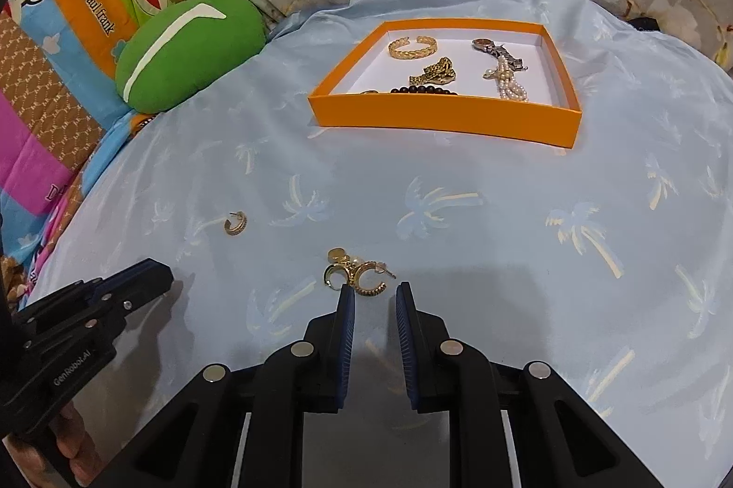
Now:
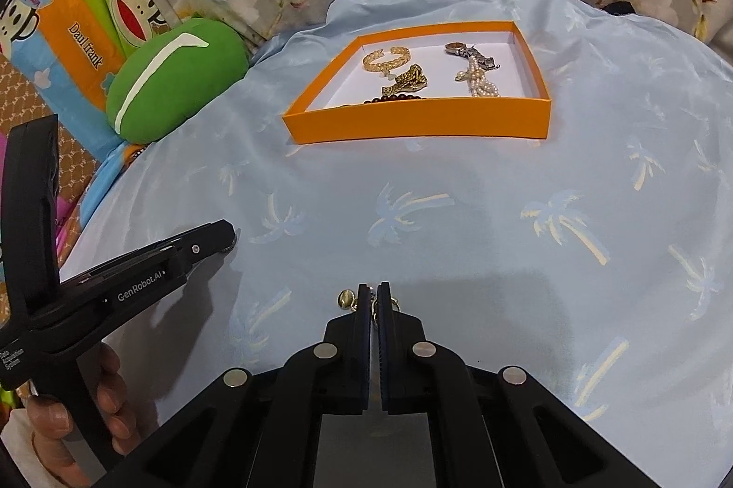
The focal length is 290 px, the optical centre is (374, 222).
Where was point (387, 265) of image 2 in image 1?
[417, 258]
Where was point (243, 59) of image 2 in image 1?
[260, 34]
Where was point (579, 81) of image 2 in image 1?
[604, 93]
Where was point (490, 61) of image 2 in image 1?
[519, 62]
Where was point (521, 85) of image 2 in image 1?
[548, 90]
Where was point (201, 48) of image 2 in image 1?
[218, 20]
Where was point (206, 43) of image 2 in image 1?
[223, 15]
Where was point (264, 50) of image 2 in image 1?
[283, 26]
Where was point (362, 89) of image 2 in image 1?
[387, 76]
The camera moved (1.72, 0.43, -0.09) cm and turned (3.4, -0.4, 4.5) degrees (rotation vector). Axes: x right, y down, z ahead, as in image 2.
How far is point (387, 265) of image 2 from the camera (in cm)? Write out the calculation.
In image 1: (417, 258)
Lens distortion: small
Corrected for the turn = (417, 258) rotated by (-3.4, 0.4, -4.5) degrees = (423, 272)
Parallax in x = 423 - 387 = 36 px
Pixels from centre = 423 - 374 = 49 px
Depth = (focal length * move right - pixels from centre * move ahead) / parallax = (290 * 1.72 - 49 * (-0.09)) / 36 = (498.8 - (-4.41)) / 36 = 503.21 / 36 = 14.0 cm
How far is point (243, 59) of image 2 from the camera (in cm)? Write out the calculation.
In image 1: (260, 34)
Lens distortion: too large to triangulate
Depth ≈ 49.3 cm
